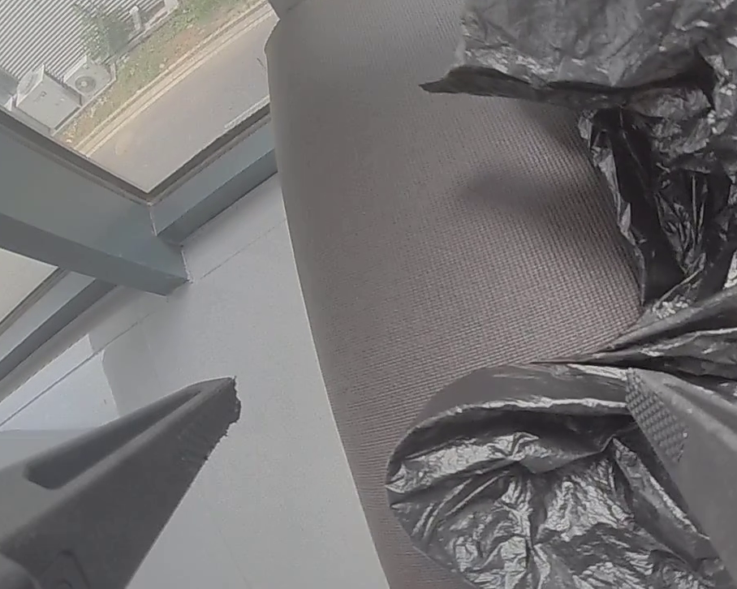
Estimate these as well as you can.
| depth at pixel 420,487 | 12.7 centimetres |
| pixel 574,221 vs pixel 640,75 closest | pixel 640,75 |
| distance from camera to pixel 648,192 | 13.4 centimetres |
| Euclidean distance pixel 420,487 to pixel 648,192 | 13.0 centimetres |
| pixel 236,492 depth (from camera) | 67.9 centimetres |
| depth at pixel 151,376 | 76.4 centimetres |
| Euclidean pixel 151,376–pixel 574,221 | 80.1 centimetres |
